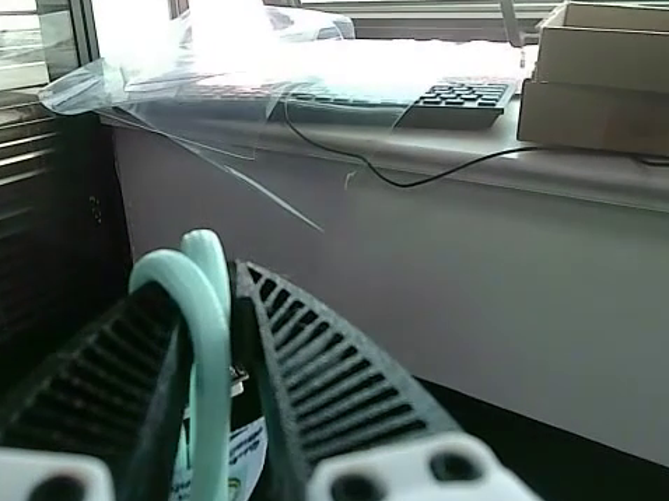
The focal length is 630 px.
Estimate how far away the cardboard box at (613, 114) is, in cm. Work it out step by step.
Physical span ≈ 4.8 cm
Edge pixels: (610, 151), (616, 89)
Apparent span = √((616 − 610)² + (151 − 89)²) = 62 px
Distance from the camera = focal length × physical span ÷ apparent span = 630 × 4.8 ÷ 62 = 48.8 cm
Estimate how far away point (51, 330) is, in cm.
88.6
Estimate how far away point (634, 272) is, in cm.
49.2
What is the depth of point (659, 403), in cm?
52.0
